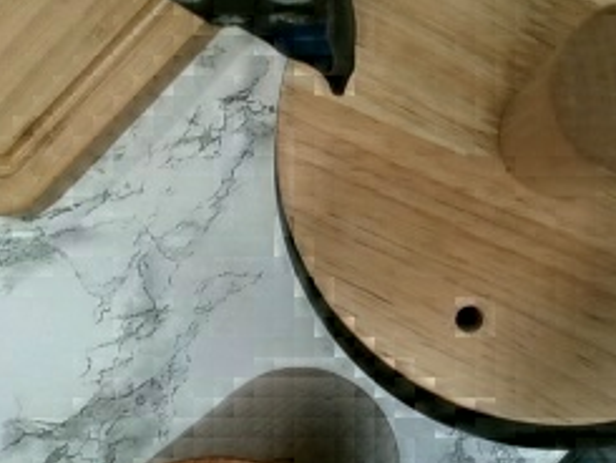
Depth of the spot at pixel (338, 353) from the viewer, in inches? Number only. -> 13.8
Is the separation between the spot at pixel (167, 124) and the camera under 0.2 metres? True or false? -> False
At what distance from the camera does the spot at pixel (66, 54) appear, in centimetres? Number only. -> 34.8
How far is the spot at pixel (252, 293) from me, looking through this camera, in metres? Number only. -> 0.357
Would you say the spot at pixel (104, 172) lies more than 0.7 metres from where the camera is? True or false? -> False
